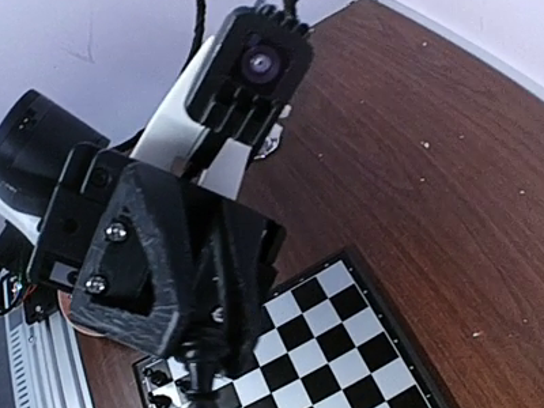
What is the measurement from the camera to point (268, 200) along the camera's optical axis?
599 millimetres

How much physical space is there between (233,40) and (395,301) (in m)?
0.37

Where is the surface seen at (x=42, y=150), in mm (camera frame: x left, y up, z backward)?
(121, 29, -222)

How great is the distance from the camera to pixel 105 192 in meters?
0.17

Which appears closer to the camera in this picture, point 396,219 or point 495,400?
point 495,400

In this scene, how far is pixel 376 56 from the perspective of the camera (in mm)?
697

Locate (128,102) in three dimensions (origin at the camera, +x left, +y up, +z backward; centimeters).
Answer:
(25.9, 18.6, -80.1)

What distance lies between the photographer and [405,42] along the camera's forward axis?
697 mm

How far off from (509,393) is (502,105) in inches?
14.59

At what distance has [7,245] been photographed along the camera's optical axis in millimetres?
570

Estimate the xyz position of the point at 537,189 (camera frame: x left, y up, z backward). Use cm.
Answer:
(-30.9, 1.8, -47.7)

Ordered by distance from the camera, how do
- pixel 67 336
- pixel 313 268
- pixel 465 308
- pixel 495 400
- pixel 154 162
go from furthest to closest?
1. pixel 67 336
2. pixel 313 268
3. pixel 465 308
4. pixel 495 400
5. pixel 154 162

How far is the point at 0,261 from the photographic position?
1.892ft

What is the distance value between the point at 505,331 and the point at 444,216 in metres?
0.15

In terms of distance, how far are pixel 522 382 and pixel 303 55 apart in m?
0.37

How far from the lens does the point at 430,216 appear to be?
19.97 inches

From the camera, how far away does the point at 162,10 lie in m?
0.72

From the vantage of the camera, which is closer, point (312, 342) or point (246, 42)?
point (246, 42)

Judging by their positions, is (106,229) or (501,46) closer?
(106,229)

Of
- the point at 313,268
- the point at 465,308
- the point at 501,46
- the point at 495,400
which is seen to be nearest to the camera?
the point at 495,400

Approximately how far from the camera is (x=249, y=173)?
2.087 ft

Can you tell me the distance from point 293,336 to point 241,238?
32.9 centimetres

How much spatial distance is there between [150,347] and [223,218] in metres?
0.06
